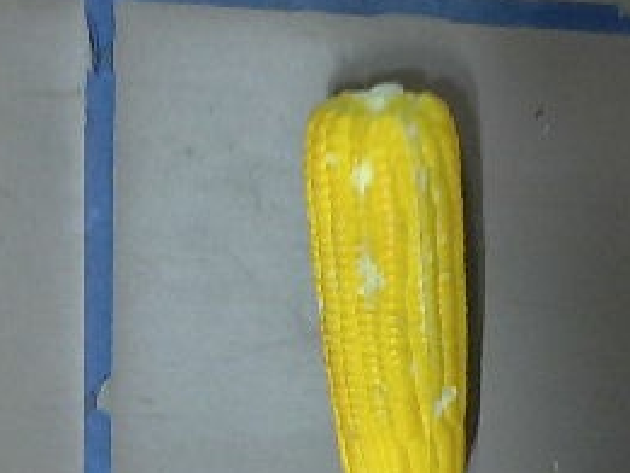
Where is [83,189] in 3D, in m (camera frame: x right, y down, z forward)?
(-0.081, -0.017, 0.408)

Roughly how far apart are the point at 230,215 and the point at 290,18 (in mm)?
74

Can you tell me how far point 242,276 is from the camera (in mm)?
412

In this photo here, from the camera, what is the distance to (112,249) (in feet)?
1.357

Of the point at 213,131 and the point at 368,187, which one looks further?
the point at 213,131

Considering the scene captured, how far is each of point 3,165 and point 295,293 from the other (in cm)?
11.2

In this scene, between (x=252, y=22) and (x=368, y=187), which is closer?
(x=368, y=187)

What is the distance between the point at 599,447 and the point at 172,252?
6.84 inches

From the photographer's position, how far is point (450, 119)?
0.365m

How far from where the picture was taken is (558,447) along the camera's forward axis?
418mm

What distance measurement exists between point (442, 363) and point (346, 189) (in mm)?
69

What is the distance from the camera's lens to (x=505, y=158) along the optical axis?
0.388 meters

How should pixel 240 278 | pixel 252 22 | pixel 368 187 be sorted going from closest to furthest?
pixel 368 187, pixel 252 22, pixel 240 278

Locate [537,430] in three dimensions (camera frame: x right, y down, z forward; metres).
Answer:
(0.083, 0.073, 0.417)

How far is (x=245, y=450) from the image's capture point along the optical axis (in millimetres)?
432

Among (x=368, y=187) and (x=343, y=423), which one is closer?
(x=368, y=187)

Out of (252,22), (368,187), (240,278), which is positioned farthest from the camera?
(240,278)

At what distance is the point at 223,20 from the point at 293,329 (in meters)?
0.114

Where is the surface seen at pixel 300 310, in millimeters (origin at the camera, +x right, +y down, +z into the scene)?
(-5, 27, 413)

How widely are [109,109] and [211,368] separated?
101mm

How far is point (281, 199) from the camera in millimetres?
401

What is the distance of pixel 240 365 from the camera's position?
422 millimetres

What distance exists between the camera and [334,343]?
375 mm
